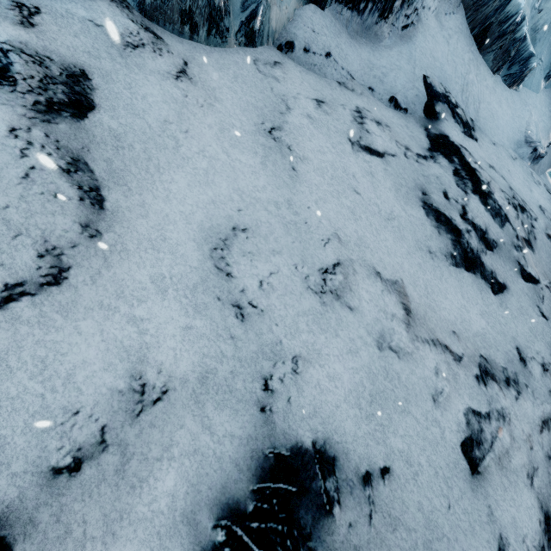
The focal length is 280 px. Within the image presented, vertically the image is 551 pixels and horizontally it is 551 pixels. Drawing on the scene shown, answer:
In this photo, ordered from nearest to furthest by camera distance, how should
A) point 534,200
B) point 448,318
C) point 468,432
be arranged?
point 468,432 < point 448,318 < point 534,200

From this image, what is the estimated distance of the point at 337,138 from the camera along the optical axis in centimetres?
584

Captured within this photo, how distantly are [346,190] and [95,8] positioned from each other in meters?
4.86

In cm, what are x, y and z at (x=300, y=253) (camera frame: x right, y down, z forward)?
(38, -32, 407)

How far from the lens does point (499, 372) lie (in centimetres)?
496

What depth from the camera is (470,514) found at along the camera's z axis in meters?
3.33

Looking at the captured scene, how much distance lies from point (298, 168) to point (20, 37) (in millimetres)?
3963

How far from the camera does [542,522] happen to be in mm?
3848

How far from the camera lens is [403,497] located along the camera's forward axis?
10.1 ft

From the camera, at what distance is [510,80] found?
429 inches

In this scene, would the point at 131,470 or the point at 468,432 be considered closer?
the point at 131,470

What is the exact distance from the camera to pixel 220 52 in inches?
214

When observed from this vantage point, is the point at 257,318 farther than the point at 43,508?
Yes

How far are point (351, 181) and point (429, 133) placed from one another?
4279mm

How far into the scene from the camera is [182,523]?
2.41 metres

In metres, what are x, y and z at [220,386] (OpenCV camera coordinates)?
(-0.59, 1.19, 2.95)

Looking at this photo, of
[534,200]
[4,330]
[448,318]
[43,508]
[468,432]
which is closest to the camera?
[43,508]

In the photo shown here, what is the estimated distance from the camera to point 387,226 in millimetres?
5414

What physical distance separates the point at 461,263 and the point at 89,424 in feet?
22.7

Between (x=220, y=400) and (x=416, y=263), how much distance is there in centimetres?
443

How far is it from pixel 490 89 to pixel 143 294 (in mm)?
14180

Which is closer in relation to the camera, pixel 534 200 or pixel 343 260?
pixel 343 260

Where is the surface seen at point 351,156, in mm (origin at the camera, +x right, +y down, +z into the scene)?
(1601, -2506, 5789)
